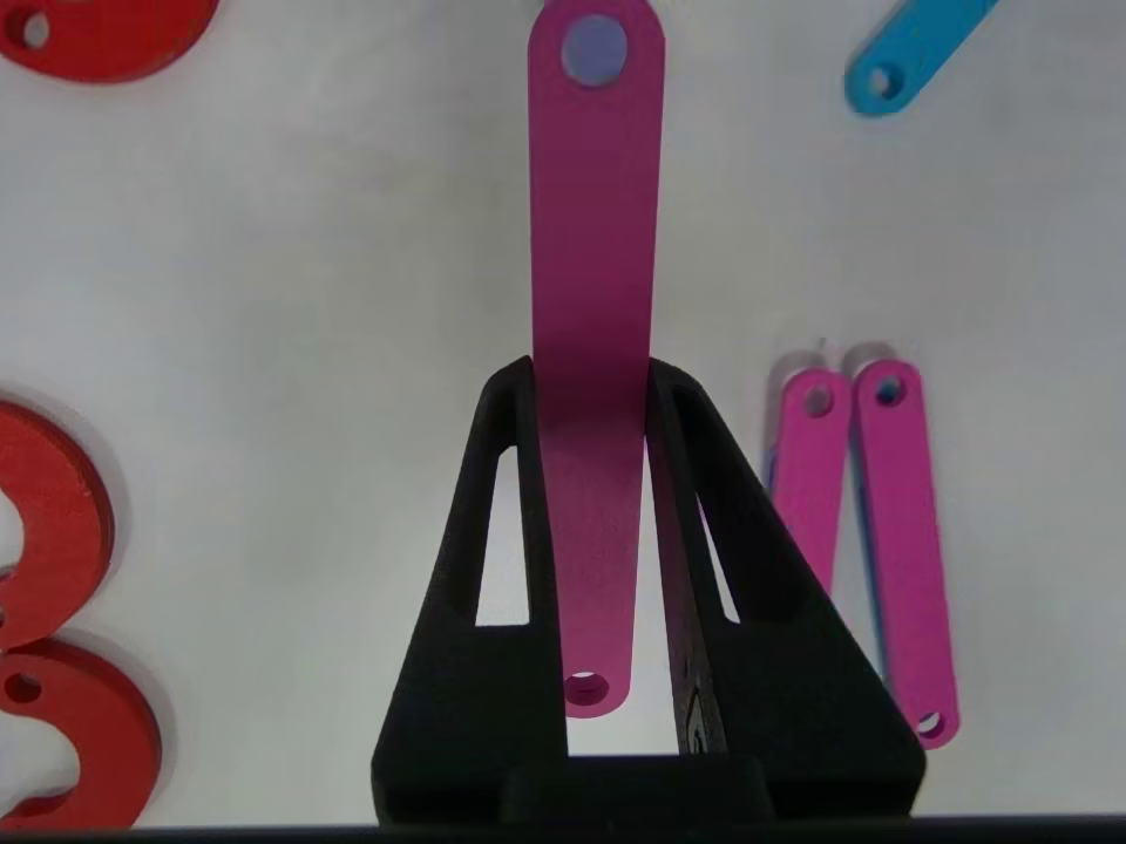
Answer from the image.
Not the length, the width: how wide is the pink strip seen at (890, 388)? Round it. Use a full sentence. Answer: The estimated width of the pink strip seen at (890, 388) is 2 cm.
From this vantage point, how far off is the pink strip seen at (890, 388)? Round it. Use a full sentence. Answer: Looking through the camera, the pink strip seen at (890, 388) is about 22 cm away.
